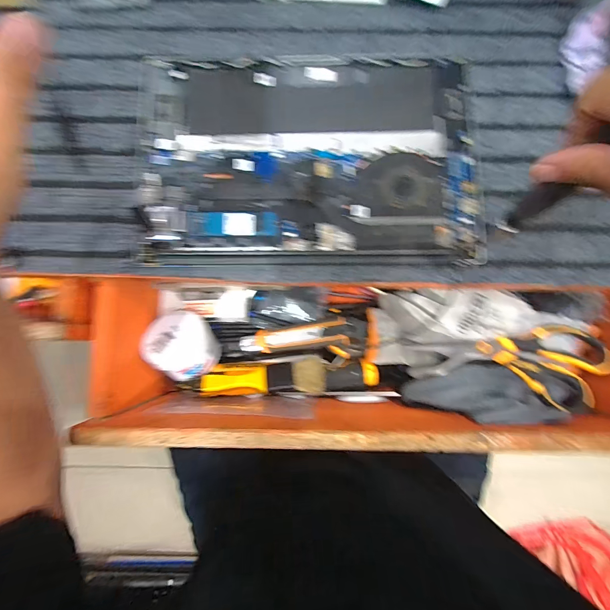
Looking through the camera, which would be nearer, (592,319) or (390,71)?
(390,71)

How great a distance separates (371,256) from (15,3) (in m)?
0.443

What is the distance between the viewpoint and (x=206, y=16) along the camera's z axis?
0.337 m

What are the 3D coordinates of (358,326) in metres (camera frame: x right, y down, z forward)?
(0.072, 0.029, 0.421)

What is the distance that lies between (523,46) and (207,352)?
1.598 feet

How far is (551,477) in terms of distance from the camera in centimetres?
108.8

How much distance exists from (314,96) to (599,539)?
139.1 centimetres

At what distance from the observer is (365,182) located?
0.302m

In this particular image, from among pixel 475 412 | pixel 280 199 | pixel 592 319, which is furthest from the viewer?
pixel 592 319

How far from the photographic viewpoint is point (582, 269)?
1.009 ft

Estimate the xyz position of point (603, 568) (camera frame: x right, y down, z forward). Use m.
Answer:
(0.790, 0.699, 0.839)

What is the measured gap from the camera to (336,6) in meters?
0.340

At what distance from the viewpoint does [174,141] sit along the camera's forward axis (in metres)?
0.308

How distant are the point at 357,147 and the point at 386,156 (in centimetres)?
3.0

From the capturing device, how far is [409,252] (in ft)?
0.981

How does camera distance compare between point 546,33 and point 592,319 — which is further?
point 592,319

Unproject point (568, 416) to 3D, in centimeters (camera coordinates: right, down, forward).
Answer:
(26.6, 11.3, 32.0)

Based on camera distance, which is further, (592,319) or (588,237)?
(592,319)

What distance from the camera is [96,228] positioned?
1.011 feet

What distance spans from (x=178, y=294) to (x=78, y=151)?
19.5 cm

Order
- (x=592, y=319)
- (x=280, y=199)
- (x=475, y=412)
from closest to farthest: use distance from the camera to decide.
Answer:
(x=280, y=199)
(x=475, y=412)
(x=592, y=319)

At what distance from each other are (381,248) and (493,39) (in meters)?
0.260

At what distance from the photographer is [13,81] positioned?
172 mm
